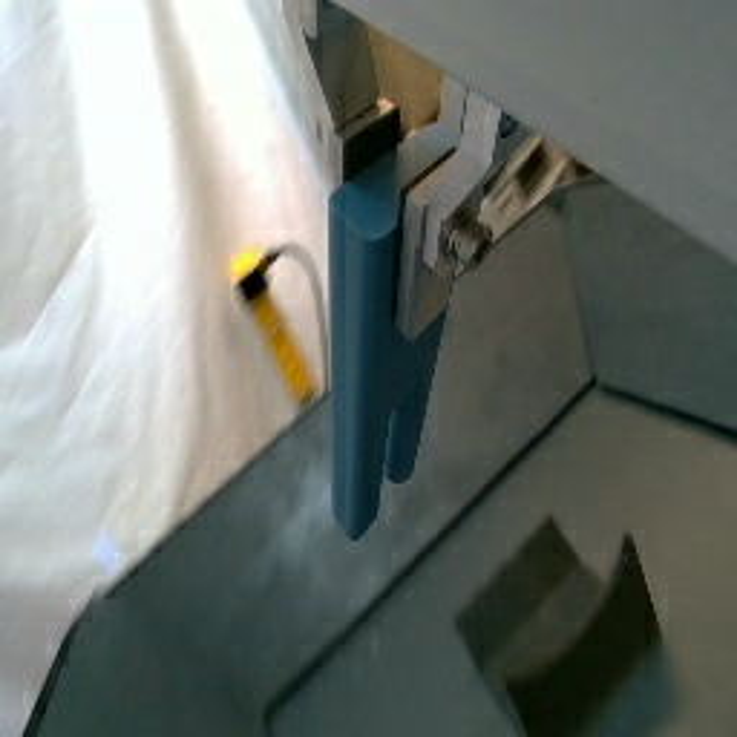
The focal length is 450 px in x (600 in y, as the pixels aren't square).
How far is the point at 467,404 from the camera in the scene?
587 mm

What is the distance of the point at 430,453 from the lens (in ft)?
1.872

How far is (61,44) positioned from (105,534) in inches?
19.04

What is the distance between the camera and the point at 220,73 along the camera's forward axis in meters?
0.618

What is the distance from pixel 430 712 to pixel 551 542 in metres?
0.159

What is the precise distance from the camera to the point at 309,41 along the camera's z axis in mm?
104

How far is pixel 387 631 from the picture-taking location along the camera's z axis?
0.490 meters

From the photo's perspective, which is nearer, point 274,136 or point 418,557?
point 418,557

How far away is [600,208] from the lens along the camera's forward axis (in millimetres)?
610

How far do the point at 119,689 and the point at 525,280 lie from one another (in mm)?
618

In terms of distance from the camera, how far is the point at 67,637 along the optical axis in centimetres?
51.2

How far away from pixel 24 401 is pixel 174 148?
325mm

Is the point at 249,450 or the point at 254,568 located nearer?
the point at 254,568

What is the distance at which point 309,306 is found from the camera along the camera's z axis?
68.8cm

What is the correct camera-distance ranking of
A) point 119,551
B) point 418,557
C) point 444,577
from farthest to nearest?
point 119,551
point 418,557
point 444,577

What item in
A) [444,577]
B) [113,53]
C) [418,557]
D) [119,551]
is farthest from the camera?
[119,551]

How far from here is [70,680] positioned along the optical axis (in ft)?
1.445

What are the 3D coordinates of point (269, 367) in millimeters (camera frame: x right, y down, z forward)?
(-141, -5, 699)

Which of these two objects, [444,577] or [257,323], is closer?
[444,577]

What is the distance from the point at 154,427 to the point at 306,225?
307 millimetres

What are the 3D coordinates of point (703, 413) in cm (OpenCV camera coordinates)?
(34.0, 3.1, 44.1)

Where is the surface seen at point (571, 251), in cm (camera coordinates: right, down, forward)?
(30.5, -13.0, 64.7)

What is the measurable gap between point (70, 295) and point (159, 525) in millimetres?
264
